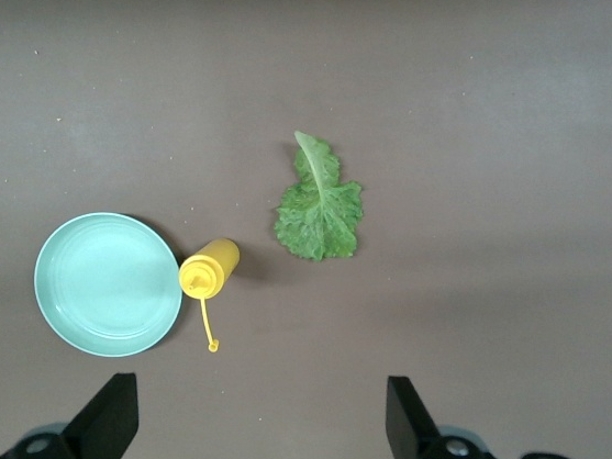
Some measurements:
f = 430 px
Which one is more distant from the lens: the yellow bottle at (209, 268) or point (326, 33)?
point (326, 33)
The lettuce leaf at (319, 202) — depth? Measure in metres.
0.554 metres
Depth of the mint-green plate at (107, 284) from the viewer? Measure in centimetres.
57.5 centimetres
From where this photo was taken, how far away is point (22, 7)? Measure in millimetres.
531 millimetres
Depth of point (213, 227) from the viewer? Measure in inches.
22.6 inches
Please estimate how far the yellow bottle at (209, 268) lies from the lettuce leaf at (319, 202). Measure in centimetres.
18.6 centimetres
